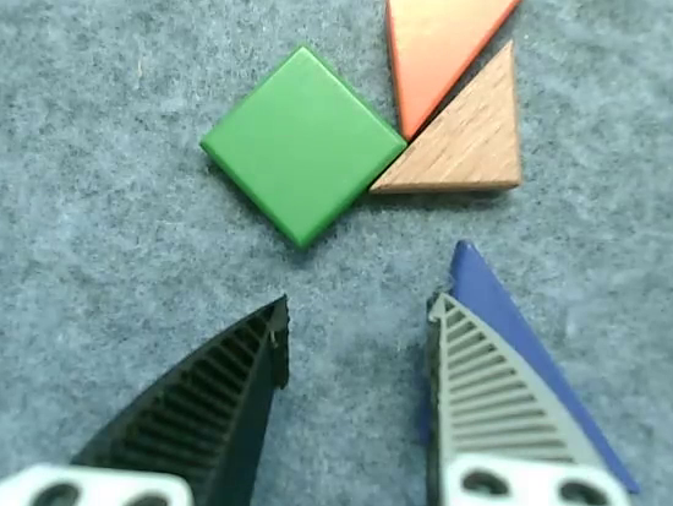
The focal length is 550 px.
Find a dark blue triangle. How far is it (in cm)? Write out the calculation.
Pixel: (497, 308)
Endpoints: (452, 257), (633, 492)
Apparent size = sqrt((633 - 452)**2 + (492 - 257)**2) = 297 px
Physical size ~ 6.4 cm
Distance from the camera = focal length * physical size / apparent size = 550 * 6.4 / 297 = 11.9 cm
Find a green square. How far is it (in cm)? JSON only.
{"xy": [302, 142], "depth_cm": 12.8}
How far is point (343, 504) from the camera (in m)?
0.129
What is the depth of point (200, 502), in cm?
7.4
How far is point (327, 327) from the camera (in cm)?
13.4
